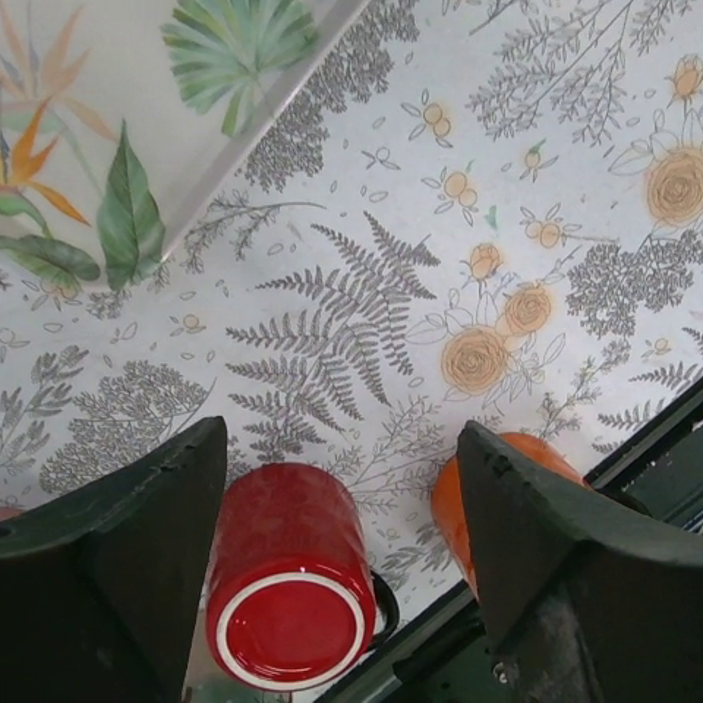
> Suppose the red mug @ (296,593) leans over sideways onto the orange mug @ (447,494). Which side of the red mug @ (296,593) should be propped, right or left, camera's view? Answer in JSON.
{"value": "right"}
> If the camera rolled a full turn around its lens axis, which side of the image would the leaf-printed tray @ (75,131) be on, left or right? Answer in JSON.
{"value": "left"}
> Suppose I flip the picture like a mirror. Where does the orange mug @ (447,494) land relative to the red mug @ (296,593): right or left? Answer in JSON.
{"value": "left"}
